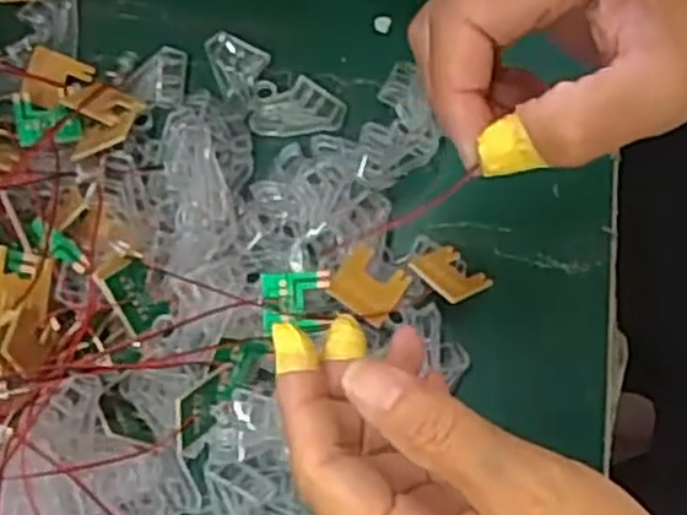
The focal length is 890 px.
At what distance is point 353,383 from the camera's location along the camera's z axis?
0.801 feet

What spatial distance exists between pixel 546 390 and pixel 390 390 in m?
0.12

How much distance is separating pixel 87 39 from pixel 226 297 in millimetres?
153

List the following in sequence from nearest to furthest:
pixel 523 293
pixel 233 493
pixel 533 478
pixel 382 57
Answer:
pixel 533 478
pixel 233 493
pixel 523 293
pixel 382 57

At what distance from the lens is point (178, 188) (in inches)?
13.60

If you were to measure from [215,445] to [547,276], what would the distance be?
14.7cm

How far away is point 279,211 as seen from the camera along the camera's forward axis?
1.167ft

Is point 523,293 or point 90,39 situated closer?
point 523,293

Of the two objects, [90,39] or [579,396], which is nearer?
[579,396]

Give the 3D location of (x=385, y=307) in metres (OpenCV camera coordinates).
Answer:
(0.016, 0.019, 0.331)

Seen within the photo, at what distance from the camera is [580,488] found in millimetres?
227

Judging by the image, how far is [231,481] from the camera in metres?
0.33

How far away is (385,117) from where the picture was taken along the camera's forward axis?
15.01 inches

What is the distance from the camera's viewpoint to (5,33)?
396 mm

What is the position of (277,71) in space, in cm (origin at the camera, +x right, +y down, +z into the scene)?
(-2.8, -8.1, 39.0)

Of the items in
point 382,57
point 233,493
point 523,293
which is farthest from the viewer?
point 382,57

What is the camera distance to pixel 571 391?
33.9cm

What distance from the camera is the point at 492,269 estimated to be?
1.179 feet

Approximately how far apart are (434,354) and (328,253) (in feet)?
0.19

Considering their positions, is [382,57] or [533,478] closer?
[533,478]

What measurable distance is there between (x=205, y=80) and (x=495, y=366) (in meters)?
0.17

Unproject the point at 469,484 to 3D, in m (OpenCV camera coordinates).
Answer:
(0.033, 0.060, 0.231)

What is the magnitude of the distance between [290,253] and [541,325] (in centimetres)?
10.4
